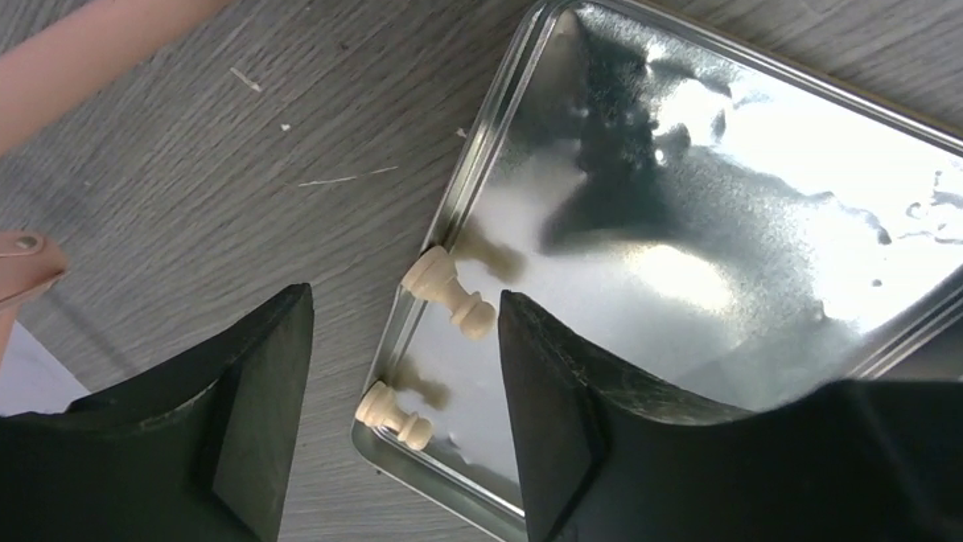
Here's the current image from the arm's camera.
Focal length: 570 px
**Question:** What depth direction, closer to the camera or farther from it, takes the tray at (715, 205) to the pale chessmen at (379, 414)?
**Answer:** Farther.

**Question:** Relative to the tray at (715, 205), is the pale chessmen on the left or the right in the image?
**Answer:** Left.

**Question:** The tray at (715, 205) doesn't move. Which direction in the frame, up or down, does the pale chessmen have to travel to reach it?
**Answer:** Up.

